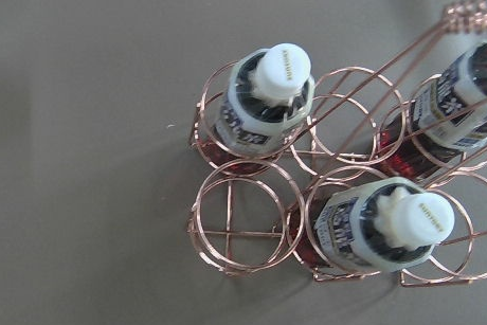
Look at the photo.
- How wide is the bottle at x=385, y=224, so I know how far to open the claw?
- 6.7 cm
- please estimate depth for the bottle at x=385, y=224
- It's 34.9 cm away.
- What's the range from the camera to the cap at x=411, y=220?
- Close to 33.3 cm.
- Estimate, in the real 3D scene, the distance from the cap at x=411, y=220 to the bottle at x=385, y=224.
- Estimated: 2.0 cm.
